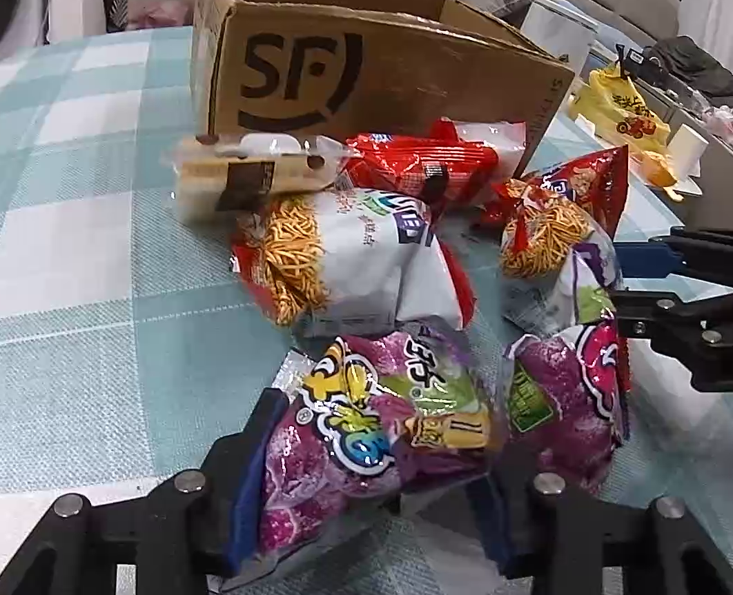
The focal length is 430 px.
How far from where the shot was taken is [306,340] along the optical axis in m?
0.191

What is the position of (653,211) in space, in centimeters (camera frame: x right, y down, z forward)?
(35.5, -10.6, 43.2)

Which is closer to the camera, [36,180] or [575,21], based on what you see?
[36,180]

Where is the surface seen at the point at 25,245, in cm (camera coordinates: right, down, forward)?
(-19.9, -2.9, 18.7)

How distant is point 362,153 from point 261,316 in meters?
0.092

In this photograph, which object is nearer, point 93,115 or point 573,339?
point 573,339

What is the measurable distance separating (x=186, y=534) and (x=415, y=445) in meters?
0.050

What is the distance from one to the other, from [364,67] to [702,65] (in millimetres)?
2823

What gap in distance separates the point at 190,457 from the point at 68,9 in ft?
5.929

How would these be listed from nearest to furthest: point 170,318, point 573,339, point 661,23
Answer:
point 573,339 < point 170,318 < point 661,23

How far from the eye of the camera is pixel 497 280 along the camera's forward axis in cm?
26.1

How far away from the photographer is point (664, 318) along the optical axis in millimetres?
160

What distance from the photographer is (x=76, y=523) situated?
0.192ft

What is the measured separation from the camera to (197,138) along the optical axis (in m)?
0.155

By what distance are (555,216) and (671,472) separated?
0.175 metres

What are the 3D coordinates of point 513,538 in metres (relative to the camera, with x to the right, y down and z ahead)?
(0.027, 0.045, 0.066)

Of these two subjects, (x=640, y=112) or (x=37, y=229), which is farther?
(x=640, y=112)

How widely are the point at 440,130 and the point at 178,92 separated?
0.265 m

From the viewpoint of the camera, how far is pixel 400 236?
6.66 inches

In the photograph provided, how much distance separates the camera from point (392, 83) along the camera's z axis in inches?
8.65

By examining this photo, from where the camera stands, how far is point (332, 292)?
0.161 metres

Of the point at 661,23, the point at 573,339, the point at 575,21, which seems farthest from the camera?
the point at 661,23

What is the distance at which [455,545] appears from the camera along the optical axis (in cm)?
14.9
